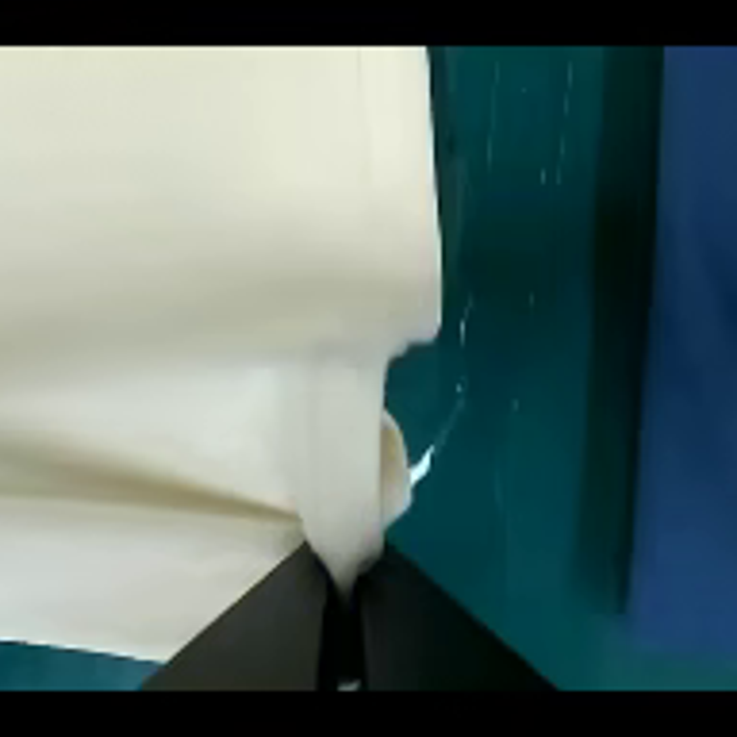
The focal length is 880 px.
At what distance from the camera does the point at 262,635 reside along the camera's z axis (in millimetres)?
116

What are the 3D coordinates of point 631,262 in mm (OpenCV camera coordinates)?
(68, -27, 236)

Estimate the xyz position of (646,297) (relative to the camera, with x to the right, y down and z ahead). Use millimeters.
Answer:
(73, -18, 239)

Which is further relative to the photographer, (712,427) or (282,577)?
(712,427)

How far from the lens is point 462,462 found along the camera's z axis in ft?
0.845

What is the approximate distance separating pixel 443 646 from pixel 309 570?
3.3cm

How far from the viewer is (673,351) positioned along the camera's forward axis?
236 mm

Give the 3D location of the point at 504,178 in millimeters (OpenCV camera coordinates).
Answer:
(35, -49, 232)

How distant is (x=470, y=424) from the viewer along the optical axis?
25.4 cm

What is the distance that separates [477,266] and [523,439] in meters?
0.052

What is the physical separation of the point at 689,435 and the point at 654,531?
0.099 ft

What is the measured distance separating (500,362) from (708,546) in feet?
0.256

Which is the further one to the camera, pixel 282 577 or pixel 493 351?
pixel 493 351

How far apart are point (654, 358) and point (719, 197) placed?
0.140ft

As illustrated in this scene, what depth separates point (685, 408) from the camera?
24.0 centimetres

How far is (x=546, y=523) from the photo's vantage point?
26.3cm

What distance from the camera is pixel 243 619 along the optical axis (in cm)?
12.1

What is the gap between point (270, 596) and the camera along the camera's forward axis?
0.426ft

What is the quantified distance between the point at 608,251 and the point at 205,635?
0.160m

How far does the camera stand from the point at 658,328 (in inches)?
9.25
